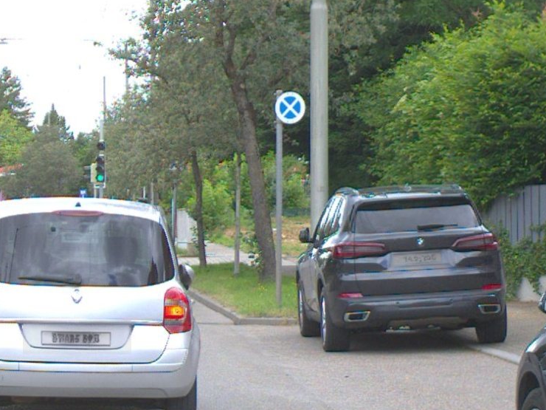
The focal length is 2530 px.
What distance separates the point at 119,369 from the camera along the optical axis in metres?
15.9

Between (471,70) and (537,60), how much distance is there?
1918 mm

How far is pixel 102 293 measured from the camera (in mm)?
15984

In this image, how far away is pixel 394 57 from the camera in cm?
4890

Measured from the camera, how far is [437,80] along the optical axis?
41.5 metres

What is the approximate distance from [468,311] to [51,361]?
11.0 m

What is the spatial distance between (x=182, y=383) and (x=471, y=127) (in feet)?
72.5

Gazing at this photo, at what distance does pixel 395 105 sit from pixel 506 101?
38.8 feet

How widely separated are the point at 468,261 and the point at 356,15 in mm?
16345

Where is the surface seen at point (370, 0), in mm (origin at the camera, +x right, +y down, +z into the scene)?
(1636, -3401, 42506)

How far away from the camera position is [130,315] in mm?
16007

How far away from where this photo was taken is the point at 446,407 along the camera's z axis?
19527mm

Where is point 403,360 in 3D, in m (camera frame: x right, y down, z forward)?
(1.28, 1.52, 24.96)

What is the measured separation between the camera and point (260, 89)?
4225 cm

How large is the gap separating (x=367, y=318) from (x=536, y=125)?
10.4 meters

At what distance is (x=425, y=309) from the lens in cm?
2637

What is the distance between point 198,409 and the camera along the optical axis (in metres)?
16.3

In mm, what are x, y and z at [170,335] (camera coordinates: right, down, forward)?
(-647, 821, 16028)
